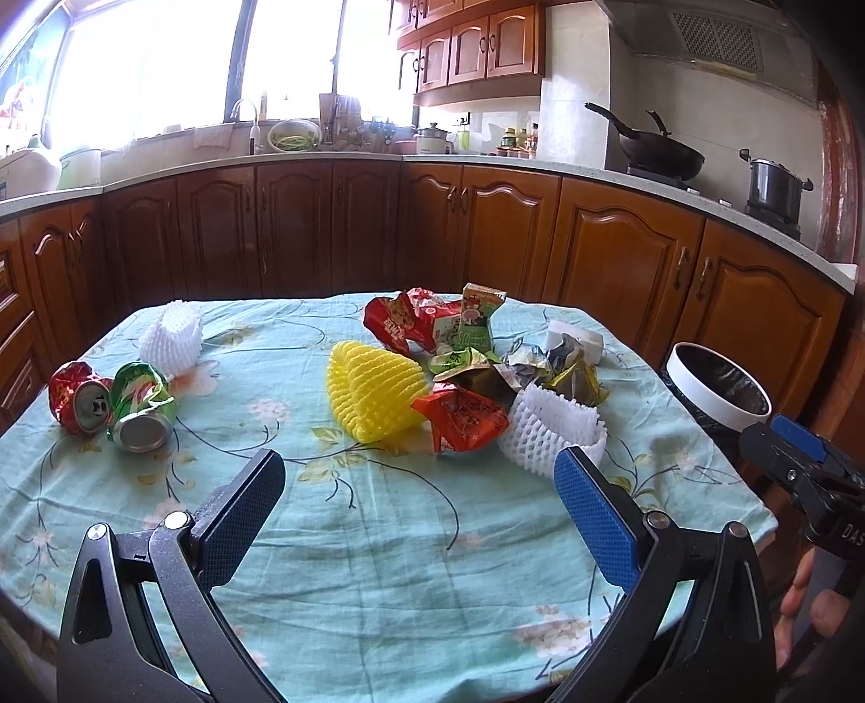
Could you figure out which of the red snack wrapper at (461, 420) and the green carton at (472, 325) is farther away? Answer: the green carton
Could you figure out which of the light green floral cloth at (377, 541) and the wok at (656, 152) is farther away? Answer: the wok
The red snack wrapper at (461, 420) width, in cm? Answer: 5.3 cm
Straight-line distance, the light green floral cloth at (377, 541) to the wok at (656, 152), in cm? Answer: 119.0 cm
